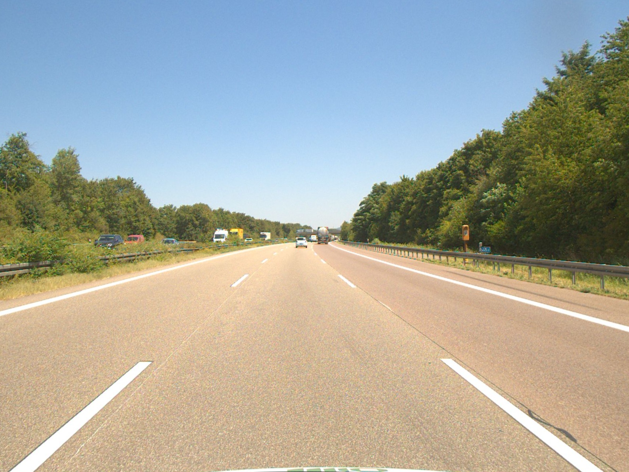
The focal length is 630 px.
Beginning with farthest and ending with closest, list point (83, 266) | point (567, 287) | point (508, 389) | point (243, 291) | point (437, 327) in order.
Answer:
point (83, 266), point (567, 287), point (243, 291), point (437, 327), point (508, 389)

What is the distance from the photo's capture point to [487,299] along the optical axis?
15.9 meters

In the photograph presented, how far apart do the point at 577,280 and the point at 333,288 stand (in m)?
10.0

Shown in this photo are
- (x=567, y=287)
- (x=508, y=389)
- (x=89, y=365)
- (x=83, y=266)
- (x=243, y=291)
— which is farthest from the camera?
(x=83, y=266)

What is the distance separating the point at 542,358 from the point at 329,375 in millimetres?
3037

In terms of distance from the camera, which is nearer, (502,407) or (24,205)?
(502,407)

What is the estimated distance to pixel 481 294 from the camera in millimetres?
17413

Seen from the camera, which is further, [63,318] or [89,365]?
[63,318]

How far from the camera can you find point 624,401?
6.10 m

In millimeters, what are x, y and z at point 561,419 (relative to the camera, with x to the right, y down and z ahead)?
(2088, 1477, 5419)

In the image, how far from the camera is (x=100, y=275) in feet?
75.5

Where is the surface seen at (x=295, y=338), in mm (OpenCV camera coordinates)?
(-288, 1472, 9631)

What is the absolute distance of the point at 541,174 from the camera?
3308 cm

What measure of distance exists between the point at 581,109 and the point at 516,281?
18.2 m

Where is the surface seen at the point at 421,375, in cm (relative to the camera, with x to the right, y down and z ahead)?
(119, 148, 713)

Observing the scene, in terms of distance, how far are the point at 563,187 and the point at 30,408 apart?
3304 cm

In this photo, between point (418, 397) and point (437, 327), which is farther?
point (437, 327)

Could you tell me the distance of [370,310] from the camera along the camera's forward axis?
44.2ft

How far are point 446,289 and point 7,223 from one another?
62940 millimetres

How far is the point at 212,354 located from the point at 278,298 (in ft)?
25.0

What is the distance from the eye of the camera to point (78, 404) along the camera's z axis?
5.74m

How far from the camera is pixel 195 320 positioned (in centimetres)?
1159

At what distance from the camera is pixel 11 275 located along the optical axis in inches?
714
